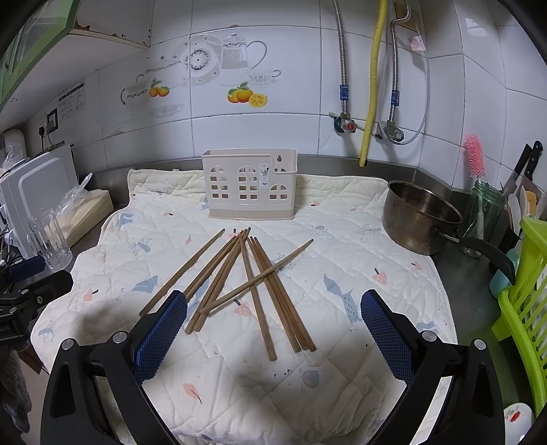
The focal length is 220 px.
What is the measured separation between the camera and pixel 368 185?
535mm

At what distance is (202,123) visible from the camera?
499 millimetres

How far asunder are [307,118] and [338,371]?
20.71 inches

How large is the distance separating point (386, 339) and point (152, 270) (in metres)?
0.352

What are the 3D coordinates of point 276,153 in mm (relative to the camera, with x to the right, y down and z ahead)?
(6, -150, 453)

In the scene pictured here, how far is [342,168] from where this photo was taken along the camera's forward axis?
53.5 centimetres

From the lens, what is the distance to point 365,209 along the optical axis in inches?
20.25

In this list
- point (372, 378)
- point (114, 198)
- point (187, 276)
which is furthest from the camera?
point (114, 198)

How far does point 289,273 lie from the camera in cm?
32.2

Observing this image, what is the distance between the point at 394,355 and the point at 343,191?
0.512 m

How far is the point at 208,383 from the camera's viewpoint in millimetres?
168

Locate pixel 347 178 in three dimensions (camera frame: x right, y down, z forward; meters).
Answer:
(0.196, -0.116, 0.537)

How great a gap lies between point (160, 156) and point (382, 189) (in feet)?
2.081

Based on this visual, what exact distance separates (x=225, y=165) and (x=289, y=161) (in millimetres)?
140

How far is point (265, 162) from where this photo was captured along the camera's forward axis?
1.321 feet

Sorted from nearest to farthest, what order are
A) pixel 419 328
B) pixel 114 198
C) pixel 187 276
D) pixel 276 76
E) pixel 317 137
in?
pixel 419 328 → pixel 187 276 → pixel 276 76 → pixel 317 137 → pixel 114 198

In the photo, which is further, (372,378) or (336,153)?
(336,153)

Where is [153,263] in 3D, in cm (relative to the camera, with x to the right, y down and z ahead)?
(-21.1, 7.0, 33.2)

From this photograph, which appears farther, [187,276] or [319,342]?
[187,276]

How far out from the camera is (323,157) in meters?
0.525

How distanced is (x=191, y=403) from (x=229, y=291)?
0.546ft

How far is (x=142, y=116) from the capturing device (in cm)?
47.3
